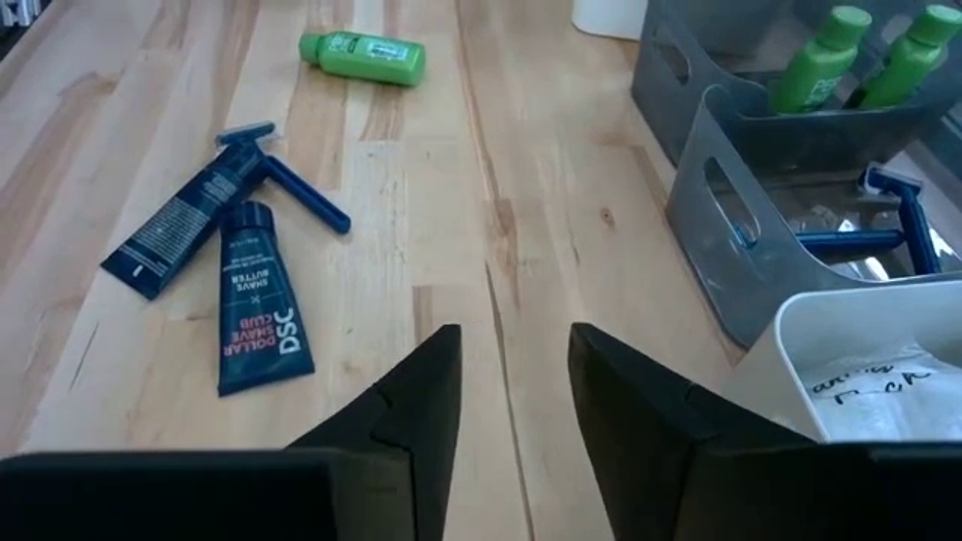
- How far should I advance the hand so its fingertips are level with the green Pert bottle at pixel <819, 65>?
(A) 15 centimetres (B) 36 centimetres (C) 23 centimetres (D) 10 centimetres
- C
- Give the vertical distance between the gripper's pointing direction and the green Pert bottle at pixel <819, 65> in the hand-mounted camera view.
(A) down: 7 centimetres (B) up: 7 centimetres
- B
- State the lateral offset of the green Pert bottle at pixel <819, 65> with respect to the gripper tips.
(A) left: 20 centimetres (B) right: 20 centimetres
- B
